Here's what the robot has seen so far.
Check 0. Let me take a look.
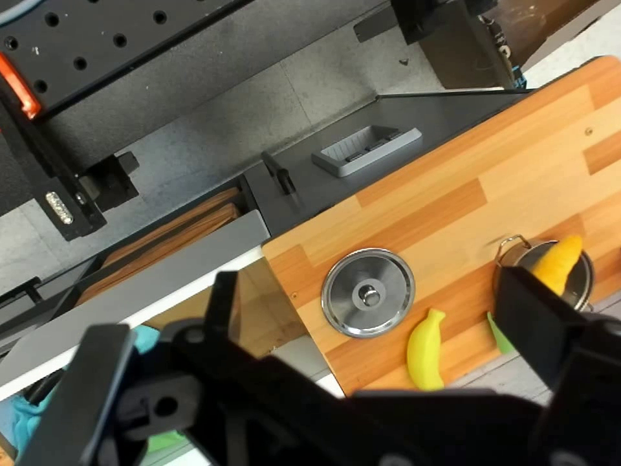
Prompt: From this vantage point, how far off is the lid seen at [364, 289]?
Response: 463mm.

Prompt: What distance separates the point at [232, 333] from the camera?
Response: 125mm.

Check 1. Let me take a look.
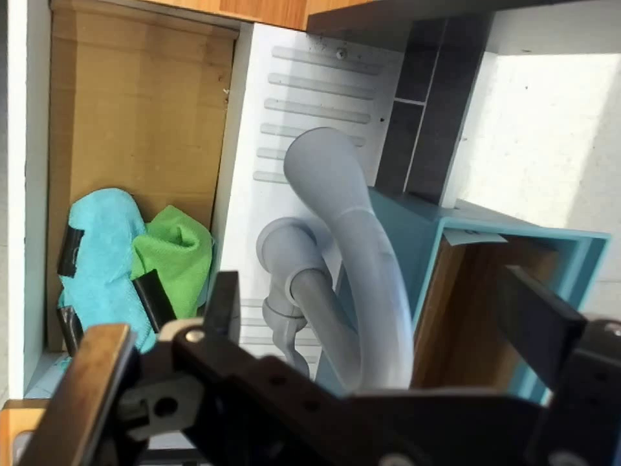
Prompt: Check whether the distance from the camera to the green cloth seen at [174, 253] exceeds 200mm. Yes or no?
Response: Yes.

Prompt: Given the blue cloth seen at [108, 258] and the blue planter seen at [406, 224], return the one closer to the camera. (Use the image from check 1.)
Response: The blue planter.

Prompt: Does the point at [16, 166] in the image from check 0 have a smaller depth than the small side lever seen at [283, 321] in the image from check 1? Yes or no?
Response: Yes.

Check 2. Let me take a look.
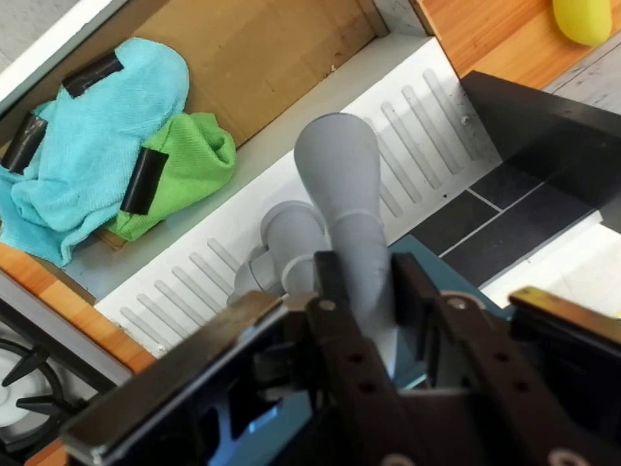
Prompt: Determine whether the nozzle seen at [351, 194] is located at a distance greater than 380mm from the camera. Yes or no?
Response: No.

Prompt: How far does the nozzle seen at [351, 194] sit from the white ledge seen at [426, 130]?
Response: 205mm.

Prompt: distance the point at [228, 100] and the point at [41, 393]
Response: 286mm.

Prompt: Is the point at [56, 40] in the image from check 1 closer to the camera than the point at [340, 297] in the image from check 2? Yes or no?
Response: No.

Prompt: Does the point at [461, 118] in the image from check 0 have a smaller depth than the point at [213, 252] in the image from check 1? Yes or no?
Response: No.

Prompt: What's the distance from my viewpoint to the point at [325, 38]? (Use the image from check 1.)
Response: 350mm.

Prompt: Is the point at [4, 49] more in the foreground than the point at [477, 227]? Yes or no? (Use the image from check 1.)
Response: No.

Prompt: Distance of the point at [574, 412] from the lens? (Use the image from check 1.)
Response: 82mm.

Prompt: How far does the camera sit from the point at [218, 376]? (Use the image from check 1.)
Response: 93mm.

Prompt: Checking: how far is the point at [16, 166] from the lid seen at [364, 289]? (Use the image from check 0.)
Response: 313mm.

